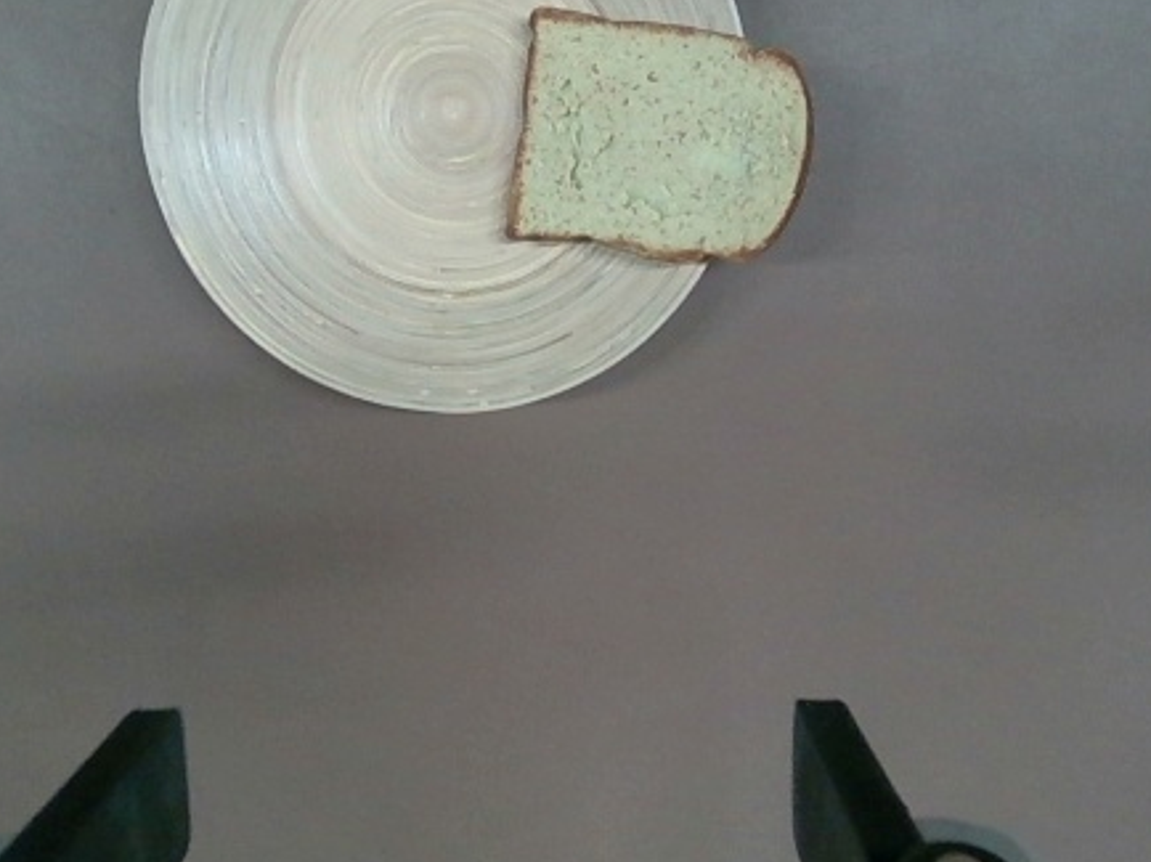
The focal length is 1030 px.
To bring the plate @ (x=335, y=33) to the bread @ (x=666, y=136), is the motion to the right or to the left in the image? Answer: Right
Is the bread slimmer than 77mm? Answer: Nope
